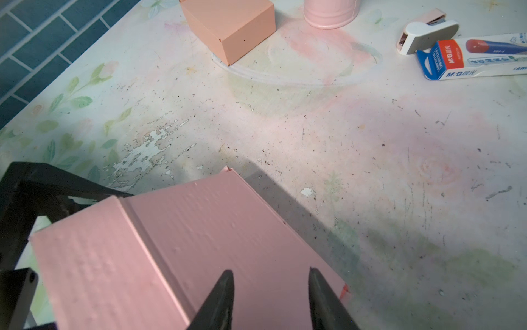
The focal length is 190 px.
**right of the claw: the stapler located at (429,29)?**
Yes

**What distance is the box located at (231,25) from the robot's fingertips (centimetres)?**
About 33.2 cm

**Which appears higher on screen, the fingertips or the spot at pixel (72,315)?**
The fingertips

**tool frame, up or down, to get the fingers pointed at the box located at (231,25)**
Up

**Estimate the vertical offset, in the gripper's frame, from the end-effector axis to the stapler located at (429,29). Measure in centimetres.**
13.4 cm up

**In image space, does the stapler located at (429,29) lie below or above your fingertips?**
Above

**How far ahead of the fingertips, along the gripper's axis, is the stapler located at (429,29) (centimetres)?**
About 22.7 cm

